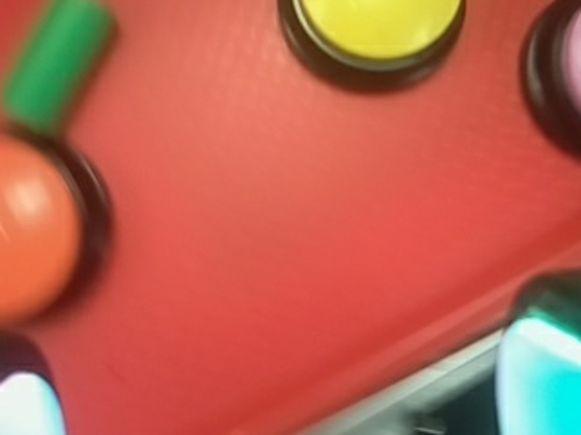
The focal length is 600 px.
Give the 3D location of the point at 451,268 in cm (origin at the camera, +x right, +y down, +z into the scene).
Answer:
(8.4, 2.7, 31.2)

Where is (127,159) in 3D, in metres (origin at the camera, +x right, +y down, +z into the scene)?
(-0.086, -0.030, 0.311)

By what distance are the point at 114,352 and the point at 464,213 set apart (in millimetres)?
194

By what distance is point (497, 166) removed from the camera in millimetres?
312

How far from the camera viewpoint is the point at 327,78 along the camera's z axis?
0.309 meters

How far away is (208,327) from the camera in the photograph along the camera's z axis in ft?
1.020

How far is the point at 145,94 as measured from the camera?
12.24 inches

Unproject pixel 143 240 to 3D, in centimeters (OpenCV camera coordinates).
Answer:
(-7.6, 1.3, 31.1)

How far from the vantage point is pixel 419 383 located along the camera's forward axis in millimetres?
301

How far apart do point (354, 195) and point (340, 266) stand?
3.7 centimetres

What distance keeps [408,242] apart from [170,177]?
0.128 m

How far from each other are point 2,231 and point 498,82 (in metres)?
0.260

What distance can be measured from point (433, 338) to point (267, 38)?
0.575 ft

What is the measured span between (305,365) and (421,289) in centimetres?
7.1

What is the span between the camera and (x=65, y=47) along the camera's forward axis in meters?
0.289

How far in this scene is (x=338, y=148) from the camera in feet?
1.023

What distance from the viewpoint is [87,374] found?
31.0cm

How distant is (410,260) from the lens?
0.312 m
